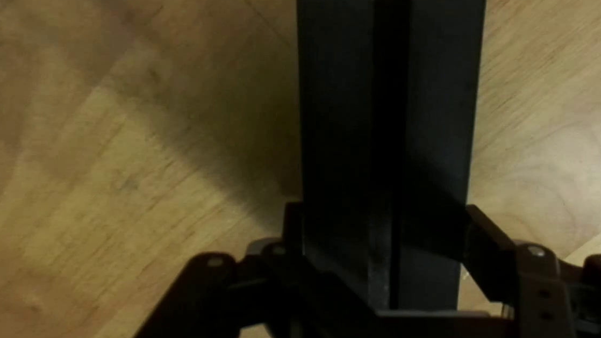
Question: Compute the depth of the matte-black rectangular bar at (388, 136) in camera coordinates. (in centimetres) Digits only.
Answer: 15.8

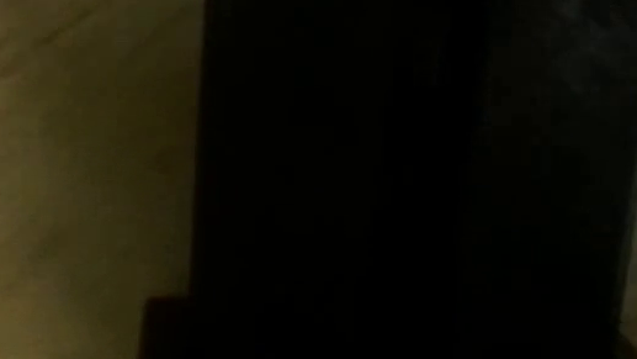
Question: Compute the depth of point (101, 321) in camera coordinates. (in centimetres) Digits only.
Answer: 16.5

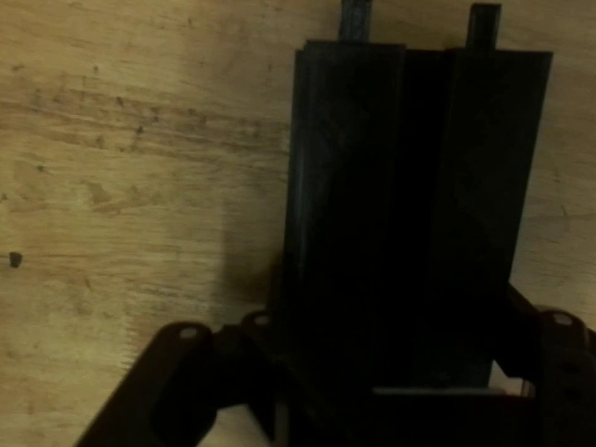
Question: Compute the depth of the matte-black bar at (357, 156) in camera coordinates. (in centimetres) Digits only.
Answer: 12.0

